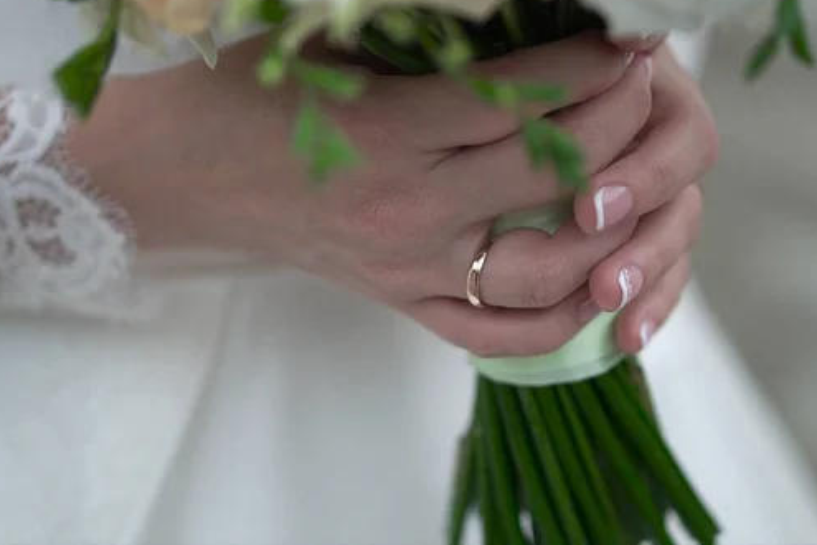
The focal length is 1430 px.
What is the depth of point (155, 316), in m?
0.527
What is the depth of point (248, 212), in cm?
46.4
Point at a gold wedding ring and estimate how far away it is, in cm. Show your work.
Pixel: (476, 276)
Opposite edges: (472, 306), (484, 245)
Size in the image = sqrt((484 - 472)^2 + (306 - 245)^2) = 62 px
Physical size ≈ 1.9 cm
Distance from the camera = focal length * physical size / size in the image = 1430 * 1.9 / 62 = 43.8 cm
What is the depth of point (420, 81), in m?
0.401
